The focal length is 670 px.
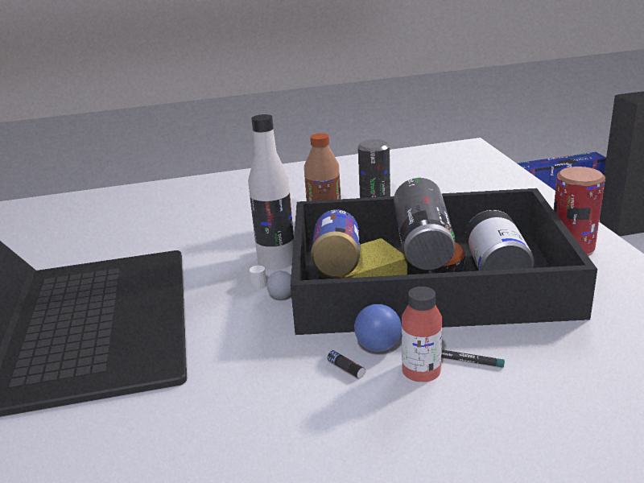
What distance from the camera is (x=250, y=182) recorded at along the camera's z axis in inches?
38.61

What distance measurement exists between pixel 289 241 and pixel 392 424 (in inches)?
15.12

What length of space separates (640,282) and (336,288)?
43.5 cm

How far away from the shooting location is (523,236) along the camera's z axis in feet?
3.526

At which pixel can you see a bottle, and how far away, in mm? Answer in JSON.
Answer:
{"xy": [421, 336], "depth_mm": 746}

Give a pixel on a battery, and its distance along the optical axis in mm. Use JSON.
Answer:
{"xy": [346, 364], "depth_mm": 793}

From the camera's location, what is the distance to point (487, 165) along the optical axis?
53.74 inches

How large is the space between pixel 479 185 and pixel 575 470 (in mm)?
711

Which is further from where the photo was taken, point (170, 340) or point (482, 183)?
point (482, 183)

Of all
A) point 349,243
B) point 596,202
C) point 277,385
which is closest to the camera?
point 277,385

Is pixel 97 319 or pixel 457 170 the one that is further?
pixel 457 170

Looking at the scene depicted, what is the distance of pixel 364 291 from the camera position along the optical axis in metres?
0.844

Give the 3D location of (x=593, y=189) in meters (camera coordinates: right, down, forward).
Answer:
(0.386, -0.074, 0.958)

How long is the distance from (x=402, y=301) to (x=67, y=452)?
423 millimetres

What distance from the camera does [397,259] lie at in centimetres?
95.7

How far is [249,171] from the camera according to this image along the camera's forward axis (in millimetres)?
1418

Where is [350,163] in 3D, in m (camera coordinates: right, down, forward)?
(0.060, -0.166, 1.425)

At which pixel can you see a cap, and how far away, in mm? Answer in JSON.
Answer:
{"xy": [258, 277], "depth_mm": 973}

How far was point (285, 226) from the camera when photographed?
1.007m

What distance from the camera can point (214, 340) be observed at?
87.4 cm

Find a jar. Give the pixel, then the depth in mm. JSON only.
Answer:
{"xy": [423, 224], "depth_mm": 903}
